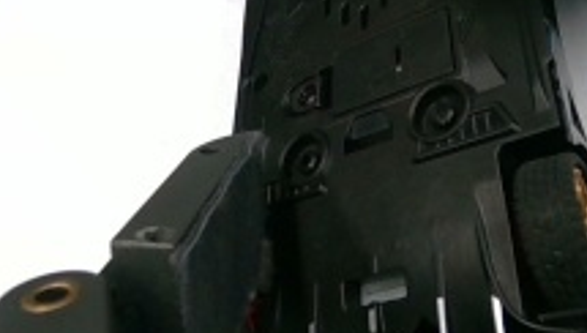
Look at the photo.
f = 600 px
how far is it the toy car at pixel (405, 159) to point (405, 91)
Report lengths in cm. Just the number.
1.2
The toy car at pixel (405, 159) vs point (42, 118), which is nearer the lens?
toy car at pixel (405, 159)
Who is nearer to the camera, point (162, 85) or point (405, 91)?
point (405, 91)
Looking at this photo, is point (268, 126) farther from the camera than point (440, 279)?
Yes
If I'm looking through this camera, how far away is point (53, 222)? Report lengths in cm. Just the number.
15.1
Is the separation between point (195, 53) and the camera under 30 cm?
Yes
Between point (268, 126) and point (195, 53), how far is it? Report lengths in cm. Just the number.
6.2
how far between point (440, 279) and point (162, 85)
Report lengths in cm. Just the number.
10.6
